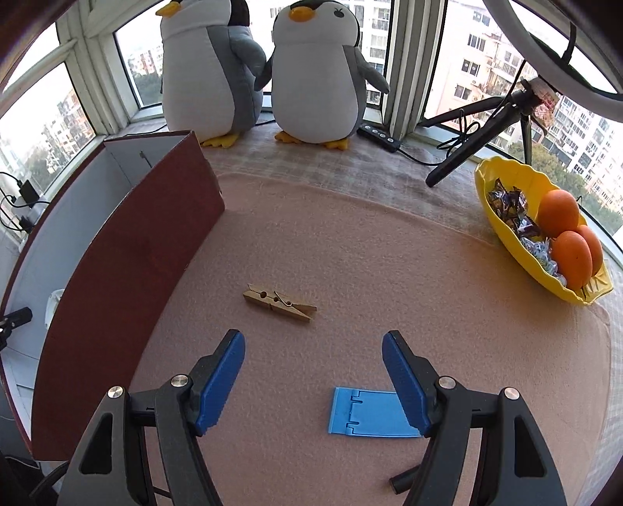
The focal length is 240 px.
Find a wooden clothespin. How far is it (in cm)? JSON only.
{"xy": [280, 303], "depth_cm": 18.2}
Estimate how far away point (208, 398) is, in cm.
6.8
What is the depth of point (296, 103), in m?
0.243
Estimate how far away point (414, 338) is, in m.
0.176
